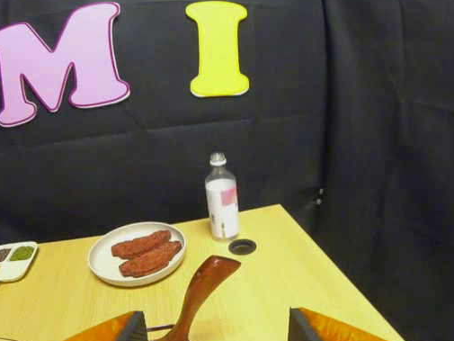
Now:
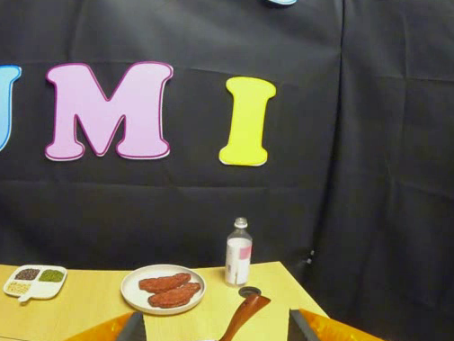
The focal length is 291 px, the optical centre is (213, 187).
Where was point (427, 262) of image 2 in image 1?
out of view
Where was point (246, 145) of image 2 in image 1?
[221, 72]
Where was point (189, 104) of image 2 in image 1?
[144, 38]
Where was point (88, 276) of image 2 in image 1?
[59, 248]
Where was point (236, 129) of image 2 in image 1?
[206, 56]
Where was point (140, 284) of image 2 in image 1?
[113, 250]
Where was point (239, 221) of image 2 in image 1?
[215, 158]
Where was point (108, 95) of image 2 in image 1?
[52, 46]
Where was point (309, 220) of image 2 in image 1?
[312, 156]
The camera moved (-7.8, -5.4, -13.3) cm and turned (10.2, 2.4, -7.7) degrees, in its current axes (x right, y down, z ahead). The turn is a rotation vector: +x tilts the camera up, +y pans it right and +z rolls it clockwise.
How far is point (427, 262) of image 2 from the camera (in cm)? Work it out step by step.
Same point in image 1: out of view, so can't triangulate
Depth by eye ≈ 66.0 cm
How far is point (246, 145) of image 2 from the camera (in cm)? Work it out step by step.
Same point in image 1: (221, 72)
Lens distortion: too large to triangulate
Depth by eye ≈ 89.1 cm
